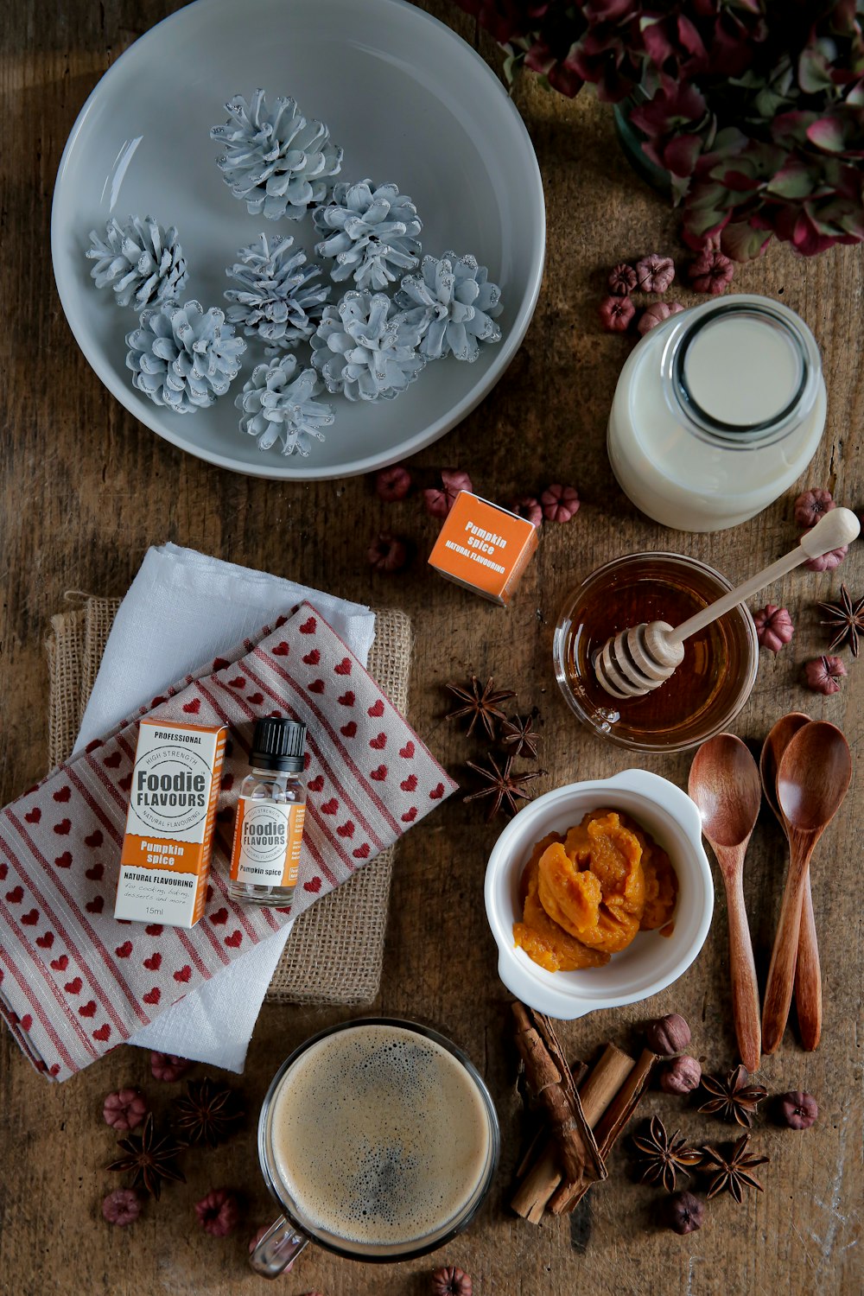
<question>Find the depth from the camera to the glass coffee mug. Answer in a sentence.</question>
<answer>In camera coordinates, the glass coffee mug has a depth of 16.6 inches.</answer>
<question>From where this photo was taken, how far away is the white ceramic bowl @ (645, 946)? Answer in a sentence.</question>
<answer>In this image, the depth of the white ceramic bowl @ (645, 946) is roughly 16.4 inches.</answer>
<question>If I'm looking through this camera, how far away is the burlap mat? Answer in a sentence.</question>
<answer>The burlap mat sits 17.3 inches from the camera.</answer>
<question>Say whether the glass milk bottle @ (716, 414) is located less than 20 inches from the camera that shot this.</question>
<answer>Yes</answer>
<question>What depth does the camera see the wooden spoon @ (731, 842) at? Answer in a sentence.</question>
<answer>The wooden spoon @ (731, 842) lies at roughly 17.4 inches from the camera.</answer>
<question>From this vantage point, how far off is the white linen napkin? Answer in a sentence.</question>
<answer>The picture puts the white linen napkin at a depth of 17.0 inches.</answer>
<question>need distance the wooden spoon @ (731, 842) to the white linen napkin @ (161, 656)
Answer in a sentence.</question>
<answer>As the crow flies, the wooden spoon @ (731, 842) to the white linen napkin @ (161, 656) is 8.6 inches.</answer>
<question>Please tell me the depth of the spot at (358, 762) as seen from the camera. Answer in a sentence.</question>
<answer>The picture puts the spot at (358, 762) at a depth of 16.5 inches.</answer>
